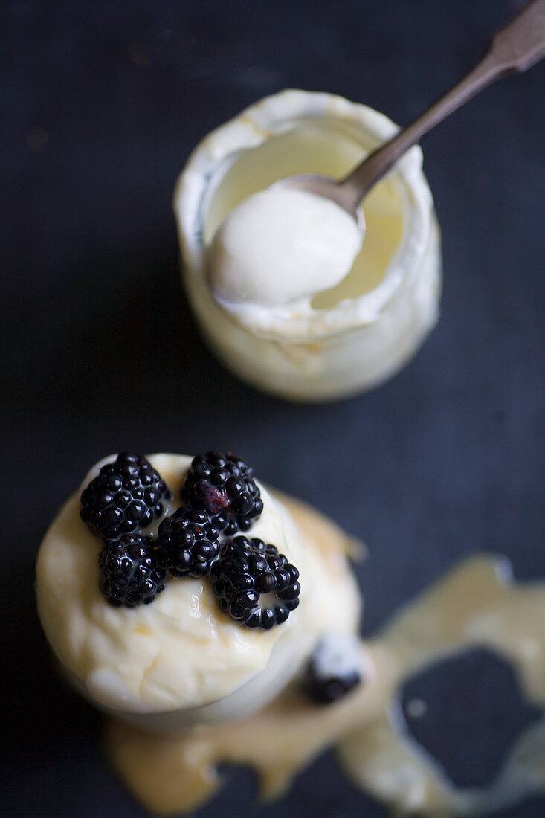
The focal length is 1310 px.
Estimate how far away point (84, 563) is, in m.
0.30
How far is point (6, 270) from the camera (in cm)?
39.1
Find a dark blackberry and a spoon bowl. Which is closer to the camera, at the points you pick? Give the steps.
Dark blackberry: pixel (254, 582), depth ≈ 29.0 cm
Spoon bowl: pixel (326, 192), depth ≈ 33.5 cm
Compare the depths: 29.0 < 33.5
Answer: dark blackberry
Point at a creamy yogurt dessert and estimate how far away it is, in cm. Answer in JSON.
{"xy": [178, 590], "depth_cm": 29.8}
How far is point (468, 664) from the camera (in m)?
0.38
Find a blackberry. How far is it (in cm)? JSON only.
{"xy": [123, 497], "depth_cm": 29.6}
